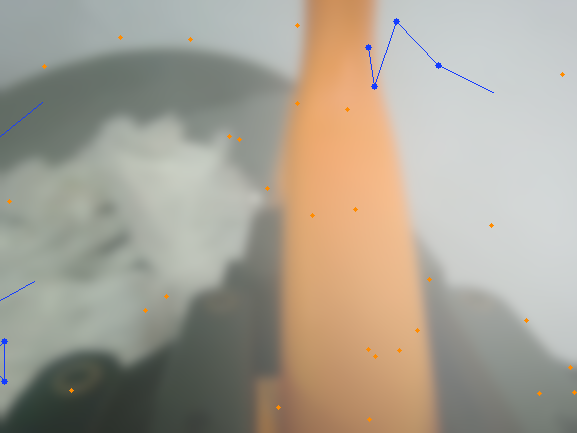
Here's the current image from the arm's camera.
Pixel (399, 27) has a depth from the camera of 192 millimetres.
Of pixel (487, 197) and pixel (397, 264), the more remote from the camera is pixel (487, 197).
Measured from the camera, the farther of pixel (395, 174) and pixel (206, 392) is pixel (395, 174).
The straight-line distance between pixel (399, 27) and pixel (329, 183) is 148 millimetres.
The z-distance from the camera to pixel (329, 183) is 81 millimetres.
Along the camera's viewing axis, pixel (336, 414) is 63 millimetres out.
